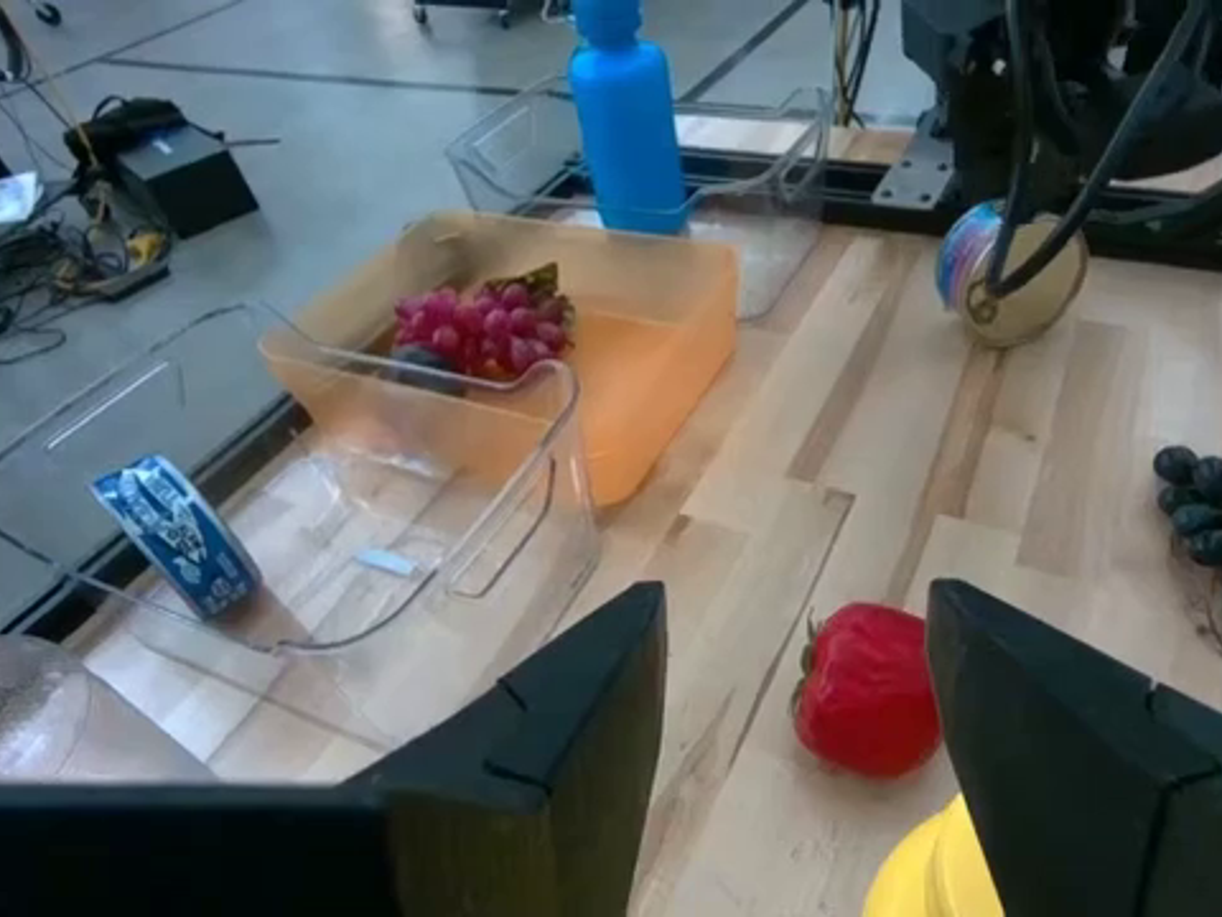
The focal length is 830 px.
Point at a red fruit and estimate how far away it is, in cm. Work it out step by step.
Pixel: (864, 699)
Edge pixels: (868, 604), (868, 775)
Apparent size = 775 - 604 = 171 px
Actual size ≈ 6.5 cm
Depth = focal length · actual size / apparent size = 830 · 6.5 / 171 = 31.5 cm
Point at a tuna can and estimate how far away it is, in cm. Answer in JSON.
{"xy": [1006, 319], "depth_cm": 51.3}
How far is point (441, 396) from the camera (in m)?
0.441
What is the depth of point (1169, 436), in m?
0.458
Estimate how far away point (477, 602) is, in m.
0.425
